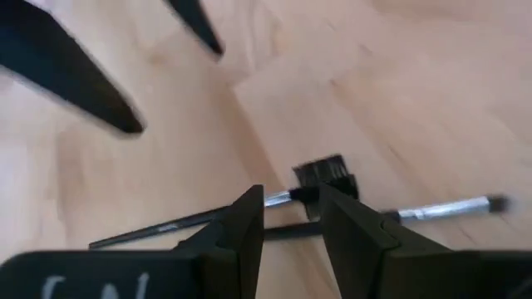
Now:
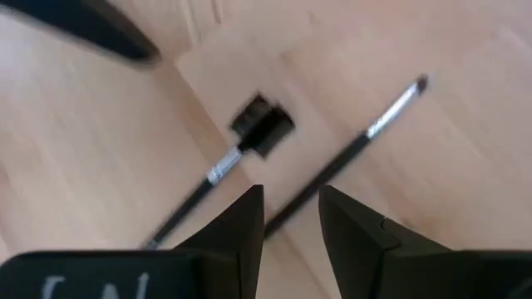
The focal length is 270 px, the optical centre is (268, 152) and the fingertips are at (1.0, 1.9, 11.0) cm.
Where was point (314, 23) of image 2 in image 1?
[364, 54]
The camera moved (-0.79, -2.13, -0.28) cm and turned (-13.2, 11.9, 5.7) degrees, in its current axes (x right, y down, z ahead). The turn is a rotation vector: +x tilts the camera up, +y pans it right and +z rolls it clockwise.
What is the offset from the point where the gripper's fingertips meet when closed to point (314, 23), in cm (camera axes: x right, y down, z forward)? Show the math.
Same point in image 1: (364, 54)
Lens distortion: small
Corrected for the turn = (364, 54) rotated by (13.2, -11.9, -5.7) degrees = (298, -24)
Parallax in y = -24 − 23 = -47 px
Pixels from centre = -24 − 152 = -176 px
Depth = (focal length × move down − pixels from centre × move ahead) / parallax = (270 × (-2.13) − (-176) × (-0.28)) / (-47) = (-575.1 − 49.28) / (-47) = -624.38 / (-47) = 13.3 cm
Right of the camera = (x − centre x) × depth / focal length = (314 − 268) × 13.3 / 270 = 2.3 cm
Down from the camera = (y − centre y) × depth / focal length = (23 − 152) × 13.3 / 270 = -6.4 cm
Offset = (right, down, depth) − fingertips = (2.3, -6.4, 13.3) − (1.0, 1.9, 11.0) = (1.3, -8.3, 2.3) cm
Would the fingertips close on that exact spot? no
